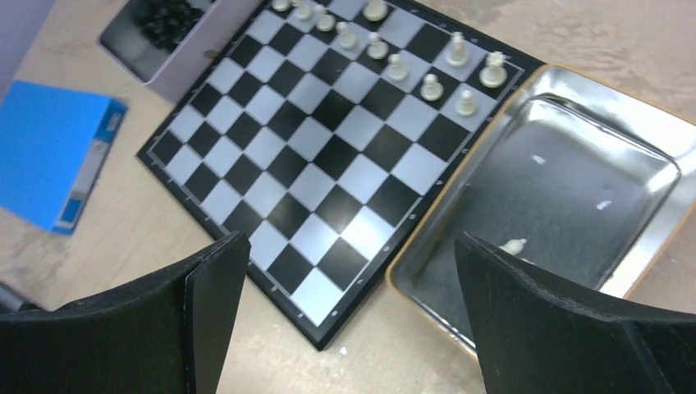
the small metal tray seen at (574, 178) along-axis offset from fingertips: 95 millimetres.
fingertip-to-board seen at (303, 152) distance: 180 millimetres.
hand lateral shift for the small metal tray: Right 163 millimetres.
